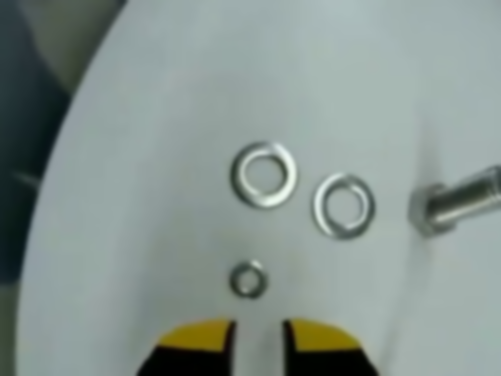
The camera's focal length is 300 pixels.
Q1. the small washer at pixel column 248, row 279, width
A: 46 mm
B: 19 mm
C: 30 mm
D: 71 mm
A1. B

